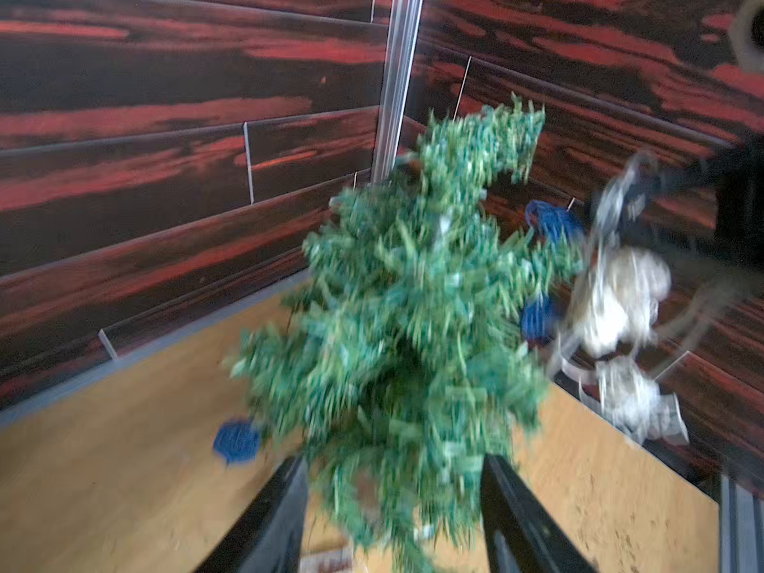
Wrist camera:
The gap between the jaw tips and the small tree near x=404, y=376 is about three inches.
